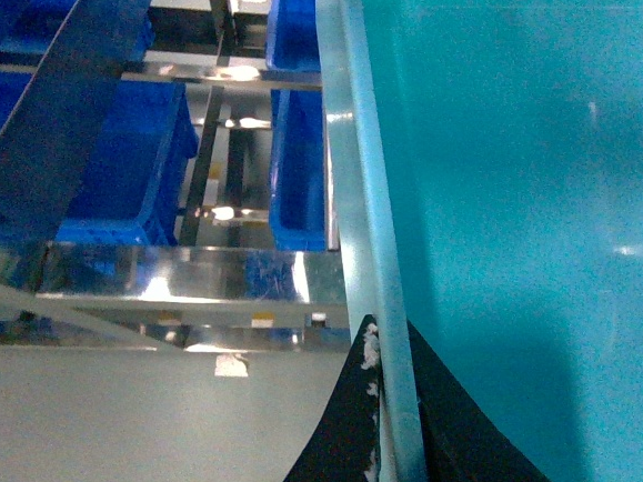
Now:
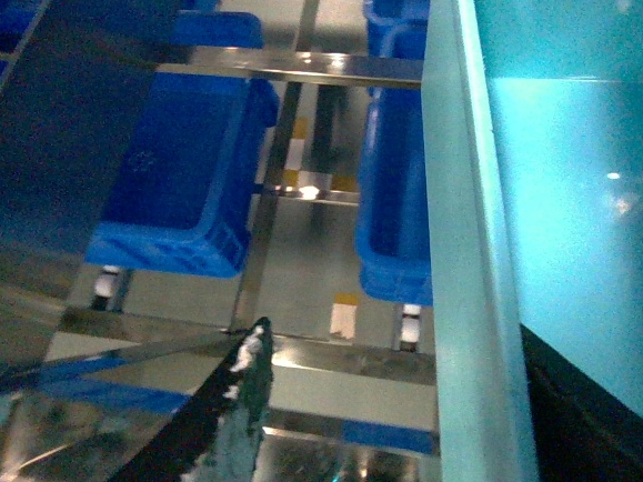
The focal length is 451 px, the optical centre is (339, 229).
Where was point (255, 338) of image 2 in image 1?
on the gripper
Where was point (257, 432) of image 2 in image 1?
on the gripper
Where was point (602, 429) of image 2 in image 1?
on the gripper
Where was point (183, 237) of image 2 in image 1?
[128, 225]
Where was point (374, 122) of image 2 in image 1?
[280, 143]
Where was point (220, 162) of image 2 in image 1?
[154, 173]
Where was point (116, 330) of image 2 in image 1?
[47, 334]
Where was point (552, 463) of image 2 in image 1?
on the gripper
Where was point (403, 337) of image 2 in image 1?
[314, 317]
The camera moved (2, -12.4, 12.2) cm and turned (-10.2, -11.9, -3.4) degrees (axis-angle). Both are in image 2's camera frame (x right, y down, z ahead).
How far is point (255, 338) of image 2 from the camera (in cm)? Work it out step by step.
In image 1: it moves with the camera, so can't triangulate
Depth ≈ 8.8 cm
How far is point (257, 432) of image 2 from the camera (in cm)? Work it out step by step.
In image 1: it moves with the camera, so can't triangulate
Depth ≈ 8.6 cm
